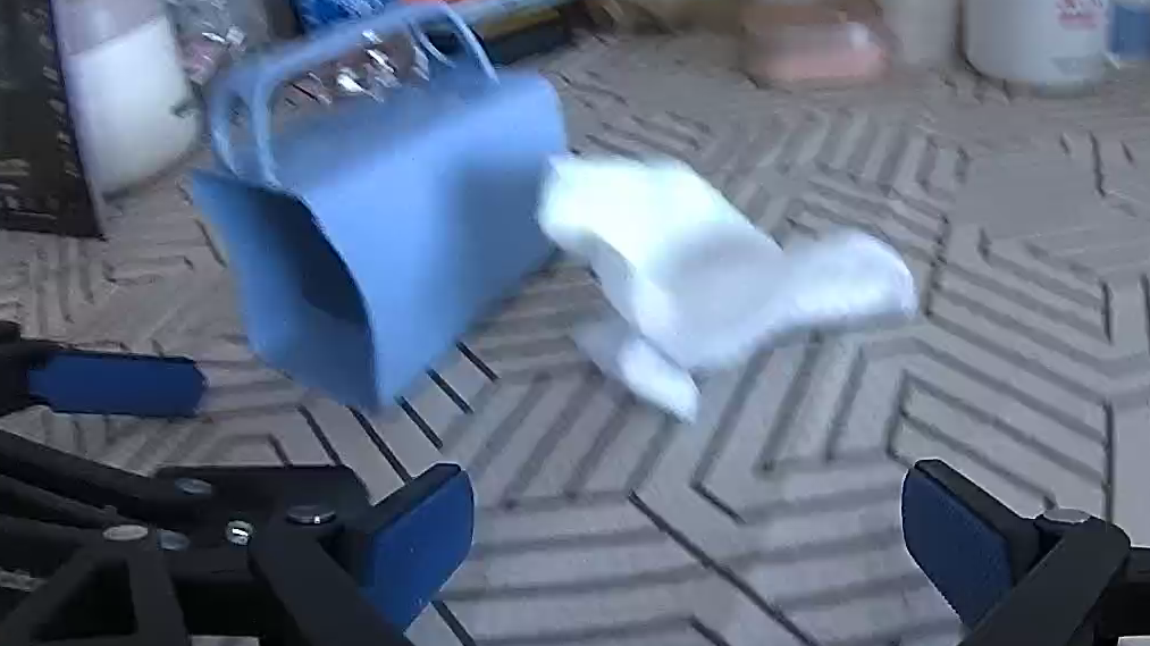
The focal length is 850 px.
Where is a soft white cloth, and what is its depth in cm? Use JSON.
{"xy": [698, 283], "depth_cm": 22.1}
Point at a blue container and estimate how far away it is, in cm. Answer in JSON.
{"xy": [370, 227], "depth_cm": 21.3}
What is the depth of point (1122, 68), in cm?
40.2
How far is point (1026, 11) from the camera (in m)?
0.367
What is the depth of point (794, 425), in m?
0.215
